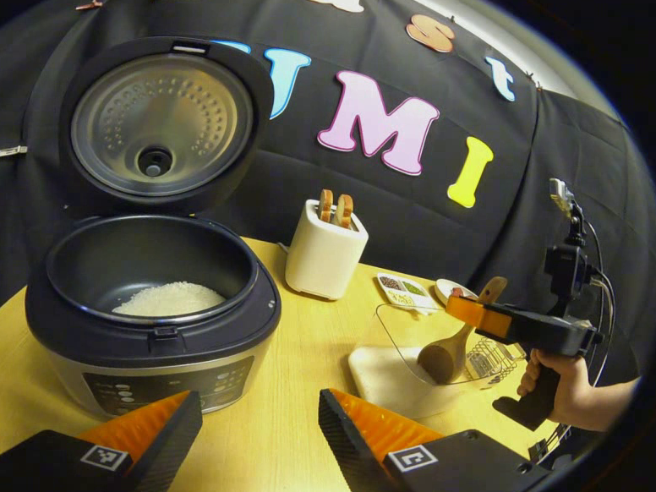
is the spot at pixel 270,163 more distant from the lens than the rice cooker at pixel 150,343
Yep.

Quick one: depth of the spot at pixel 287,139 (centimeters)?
About 69.5 cm.

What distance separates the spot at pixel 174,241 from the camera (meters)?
Maybe 0.298 m.

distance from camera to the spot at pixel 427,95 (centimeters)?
Looks like 71.7 cm.

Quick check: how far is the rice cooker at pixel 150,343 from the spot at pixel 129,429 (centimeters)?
Best guess: 7.8 cm.

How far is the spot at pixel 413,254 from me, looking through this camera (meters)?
0.952 m, roughly.

